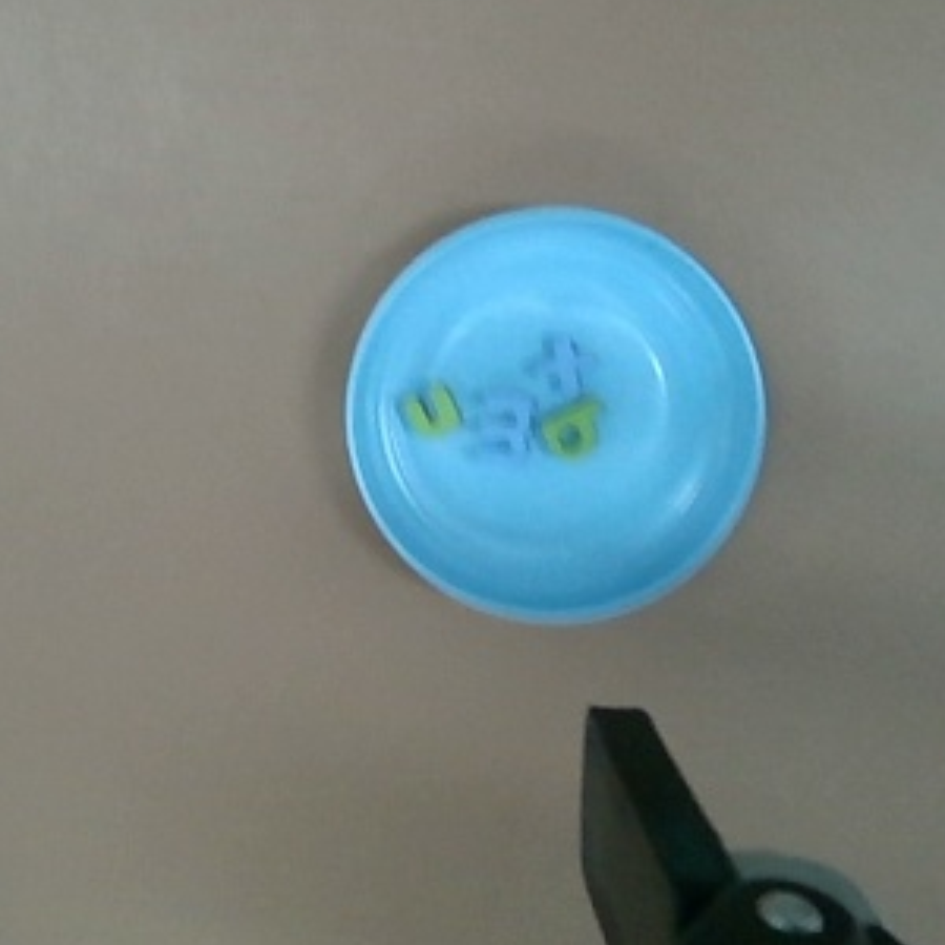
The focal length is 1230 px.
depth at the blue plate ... 607 mm.
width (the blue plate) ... 200 mm.
